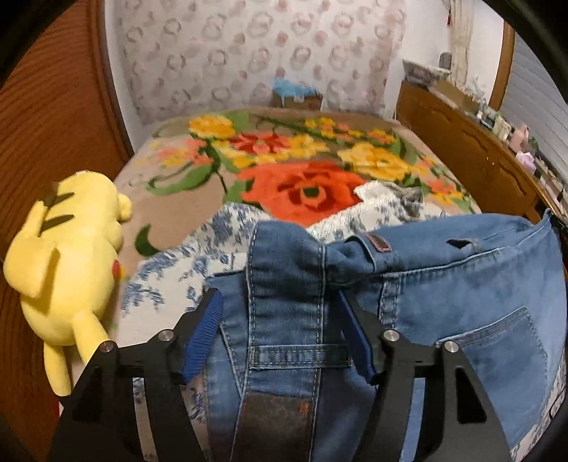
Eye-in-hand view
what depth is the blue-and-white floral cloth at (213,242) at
0.398 m
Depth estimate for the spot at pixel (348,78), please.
1.326 m
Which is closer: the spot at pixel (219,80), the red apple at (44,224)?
Not found
